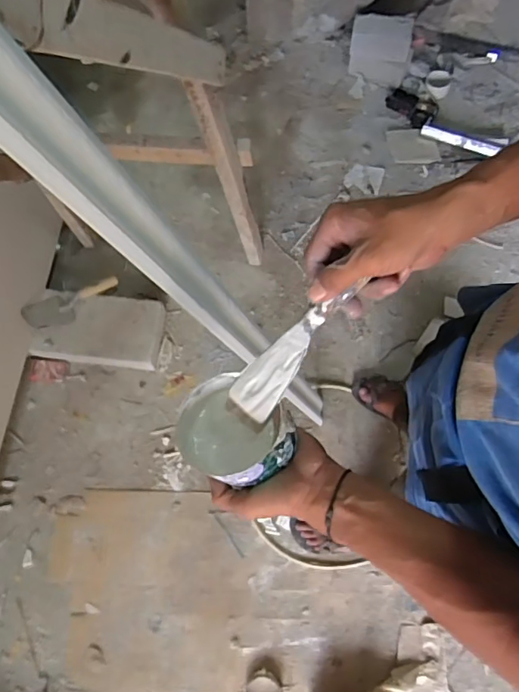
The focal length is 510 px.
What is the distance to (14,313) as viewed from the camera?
1.52 meters

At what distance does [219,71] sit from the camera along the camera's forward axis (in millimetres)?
901

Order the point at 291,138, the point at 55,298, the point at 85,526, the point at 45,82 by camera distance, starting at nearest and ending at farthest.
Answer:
the point at 45,82 < the point at 85,526 < the point at 55,298 < the point at 291,138

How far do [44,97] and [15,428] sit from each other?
1.34 m

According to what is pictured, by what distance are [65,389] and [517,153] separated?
4.708 feet

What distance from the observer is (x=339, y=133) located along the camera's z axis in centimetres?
184.2

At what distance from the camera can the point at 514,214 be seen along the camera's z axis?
0.43 meters

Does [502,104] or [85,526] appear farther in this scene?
[502,104]

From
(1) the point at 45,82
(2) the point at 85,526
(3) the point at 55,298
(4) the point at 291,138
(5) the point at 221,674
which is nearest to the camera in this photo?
(1) the point at 45,82

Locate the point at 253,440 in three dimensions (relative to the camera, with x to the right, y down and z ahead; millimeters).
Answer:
(-6, 94, 509)

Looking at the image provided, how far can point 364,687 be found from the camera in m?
1.24

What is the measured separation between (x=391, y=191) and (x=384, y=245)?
157.0cm

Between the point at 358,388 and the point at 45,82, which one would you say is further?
the point at 358,388

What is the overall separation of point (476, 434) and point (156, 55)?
1.947ft

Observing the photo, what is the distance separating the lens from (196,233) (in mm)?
1748

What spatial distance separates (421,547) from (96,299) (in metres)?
1.37

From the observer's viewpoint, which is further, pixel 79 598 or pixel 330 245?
pixel 79 598

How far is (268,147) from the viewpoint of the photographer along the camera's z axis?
74.92 inches

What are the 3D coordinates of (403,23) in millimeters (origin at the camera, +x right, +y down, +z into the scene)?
(515, -1153, 1819)

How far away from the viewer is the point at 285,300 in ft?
5.33

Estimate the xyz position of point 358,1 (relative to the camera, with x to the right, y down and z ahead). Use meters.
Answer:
(0.361, -1.248, 1.848)

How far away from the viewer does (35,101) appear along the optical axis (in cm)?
37.1

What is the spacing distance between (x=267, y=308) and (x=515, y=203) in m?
1.22
